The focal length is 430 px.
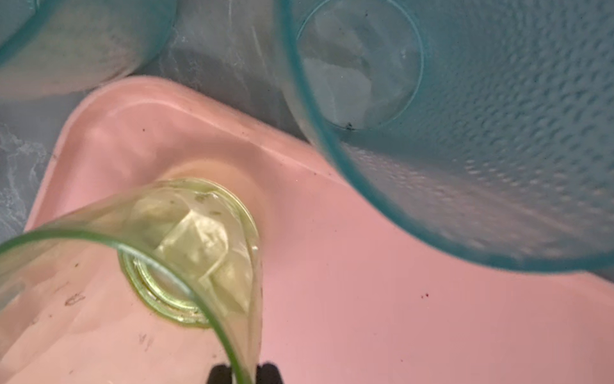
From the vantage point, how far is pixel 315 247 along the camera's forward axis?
7.10 inches

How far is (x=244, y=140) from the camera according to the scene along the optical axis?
0.552 ft

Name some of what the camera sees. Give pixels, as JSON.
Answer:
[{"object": "green tumbler", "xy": [82, 368]}]

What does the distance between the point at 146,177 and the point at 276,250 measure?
0.059 meters

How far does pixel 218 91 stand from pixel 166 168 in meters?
0.035

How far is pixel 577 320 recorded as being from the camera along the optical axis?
0.656ft

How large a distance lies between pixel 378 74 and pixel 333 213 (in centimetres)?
5.5

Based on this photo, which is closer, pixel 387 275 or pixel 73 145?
pixel 73 145

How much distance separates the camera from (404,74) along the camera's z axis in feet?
0.578

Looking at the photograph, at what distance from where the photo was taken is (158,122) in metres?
0.162

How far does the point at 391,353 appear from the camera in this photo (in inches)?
7.58

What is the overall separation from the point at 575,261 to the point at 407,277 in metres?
0.123

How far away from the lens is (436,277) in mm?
189

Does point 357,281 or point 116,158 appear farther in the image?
point 357,281

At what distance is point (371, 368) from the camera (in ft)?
0.632

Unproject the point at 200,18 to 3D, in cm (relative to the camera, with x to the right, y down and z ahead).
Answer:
(-4.2, -6.4, 16.1)

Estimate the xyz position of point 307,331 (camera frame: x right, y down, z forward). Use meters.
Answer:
(-0.001, 0.052, 0.186)
